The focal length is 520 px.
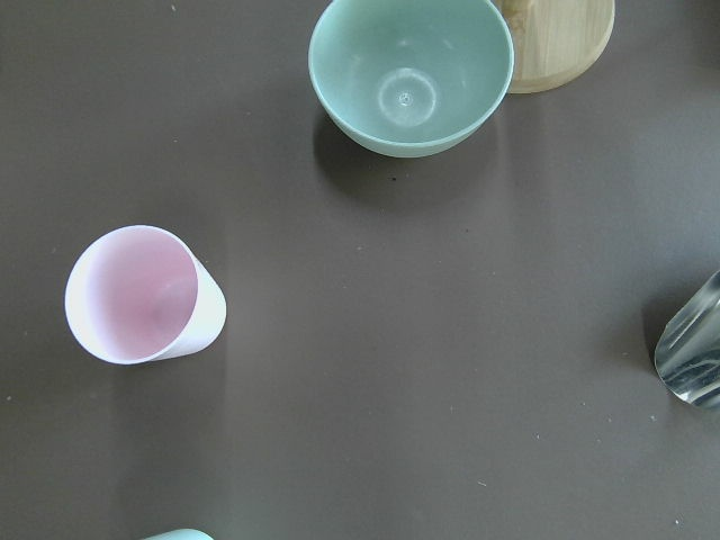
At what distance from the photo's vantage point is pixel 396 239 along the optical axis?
0.371m

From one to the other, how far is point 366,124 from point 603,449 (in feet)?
0.887

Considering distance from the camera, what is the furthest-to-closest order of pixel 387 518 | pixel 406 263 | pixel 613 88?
1. pixel 613 88
2. pixel 406 263
3. pixel 387 518

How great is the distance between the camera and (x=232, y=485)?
1.109 ft

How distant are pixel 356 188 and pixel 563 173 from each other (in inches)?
5.93

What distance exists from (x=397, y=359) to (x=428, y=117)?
0.577ft

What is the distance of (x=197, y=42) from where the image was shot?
41.7 centimetres

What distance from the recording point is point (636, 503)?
325 millimetres

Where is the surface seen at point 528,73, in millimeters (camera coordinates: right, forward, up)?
(123, 385, 144)

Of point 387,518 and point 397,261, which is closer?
point 387,518

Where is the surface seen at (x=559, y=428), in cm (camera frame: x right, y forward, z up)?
(12.9, 33.7, -10.4)

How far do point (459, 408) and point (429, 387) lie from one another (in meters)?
0.024

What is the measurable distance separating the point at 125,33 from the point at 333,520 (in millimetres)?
403

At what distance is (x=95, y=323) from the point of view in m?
0.302

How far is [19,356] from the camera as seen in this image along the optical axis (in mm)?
365

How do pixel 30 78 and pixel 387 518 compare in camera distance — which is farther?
pixel 30 78

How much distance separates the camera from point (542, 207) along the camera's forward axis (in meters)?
0.372

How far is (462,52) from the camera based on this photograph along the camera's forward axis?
369 mm

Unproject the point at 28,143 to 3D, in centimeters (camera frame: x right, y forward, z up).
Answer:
(-25.8, 40.3, 9.7)

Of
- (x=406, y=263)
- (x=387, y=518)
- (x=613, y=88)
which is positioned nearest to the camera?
(x=387, y=518)

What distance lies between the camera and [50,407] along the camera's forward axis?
355mm

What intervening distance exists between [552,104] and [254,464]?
0.334 meters
